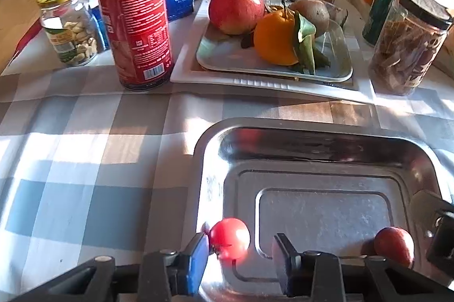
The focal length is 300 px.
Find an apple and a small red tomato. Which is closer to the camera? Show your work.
Apple: pixel (235, 6), depth ≈ 32.0 cm
Small red tomato: pixel (229, 238), depth ≈ 22.3 cm
Comparison: 22.3 < 32.0
Answer: small red tomato
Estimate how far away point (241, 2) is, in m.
0.317
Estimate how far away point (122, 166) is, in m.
0.282
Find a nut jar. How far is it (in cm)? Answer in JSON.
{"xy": [71, 24], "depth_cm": 30.6}
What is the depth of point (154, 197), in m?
0.267
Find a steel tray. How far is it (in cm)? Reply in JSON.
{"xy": [315, 141], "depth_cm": 28.2}
